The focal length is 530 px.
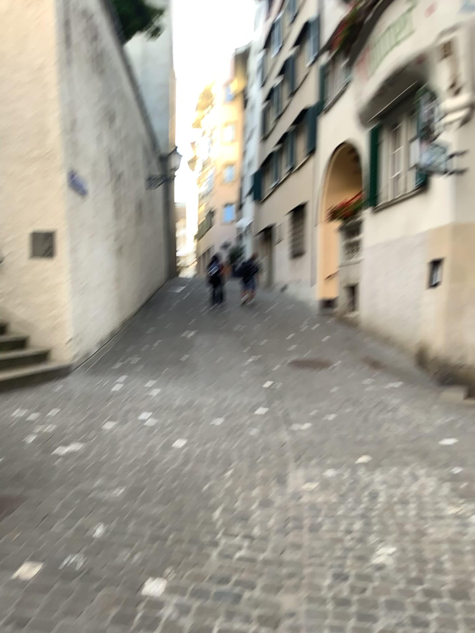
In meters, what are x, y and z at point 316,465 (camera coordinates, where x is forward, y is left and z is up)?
(3.84, -0.59, -1.14)

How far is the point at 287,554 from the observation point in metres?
2.63

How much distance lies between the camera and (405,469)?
3.75m

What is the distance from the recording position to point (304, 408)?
4934 mm

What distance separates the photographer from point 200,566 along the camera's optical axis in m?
2.48

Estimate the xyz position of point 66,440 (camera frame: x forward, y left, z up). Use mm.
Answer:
(4211, 1360, -1047)

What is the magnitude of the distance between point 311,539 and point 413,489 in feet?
3.26

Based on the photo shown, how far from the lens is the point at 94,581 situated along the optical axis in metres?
2.30

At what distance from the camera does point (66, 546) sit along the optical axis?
257 centimetres

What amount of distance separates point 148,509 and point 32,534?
64 cm

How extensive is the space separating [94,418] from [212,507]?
2.13m

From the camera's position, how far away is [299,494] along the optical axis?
337cm

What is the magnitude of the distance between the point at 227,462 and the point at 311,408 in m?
1.36

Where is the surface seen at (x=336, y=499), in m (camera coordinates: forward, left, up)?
(3.32, -0.63, -1.20)

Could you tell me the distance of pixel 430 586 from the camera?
2.35 meters

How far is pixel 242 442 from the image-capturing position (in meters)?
4.20
